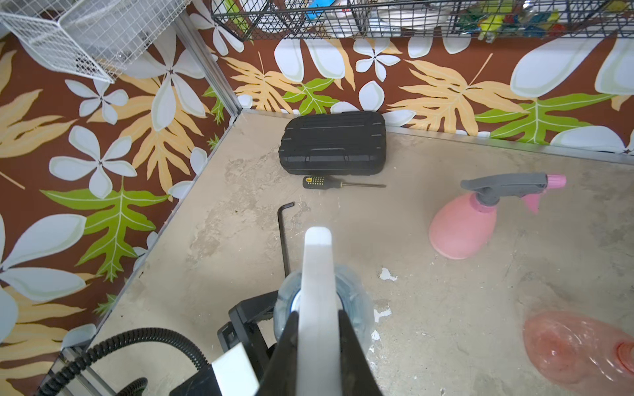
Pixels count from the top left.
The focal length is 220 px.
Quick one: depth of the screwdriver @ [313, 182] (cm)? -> 52.0
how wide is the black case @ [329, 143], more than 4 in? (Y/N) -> Y
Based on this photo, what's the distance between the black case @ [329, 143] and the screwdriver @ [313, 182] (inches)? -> 3.5
